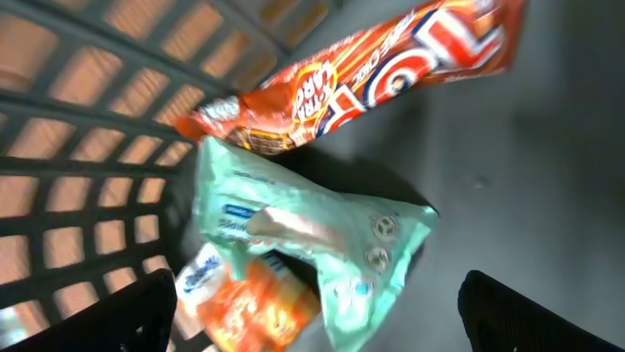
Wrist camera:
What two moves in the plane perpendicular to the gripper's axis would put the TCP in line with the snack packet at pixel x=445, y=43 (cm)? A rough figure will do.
5 right, 6 up

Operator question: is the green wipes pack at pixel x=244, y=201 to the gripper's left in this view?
yes

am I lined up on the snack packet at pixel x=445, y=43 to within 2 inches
no

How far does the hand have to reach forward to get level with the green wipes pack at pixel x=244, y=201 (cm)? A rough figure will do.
6

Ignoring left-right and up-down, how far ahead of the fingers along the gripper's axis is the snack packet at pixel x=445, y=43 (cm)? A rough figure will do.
6

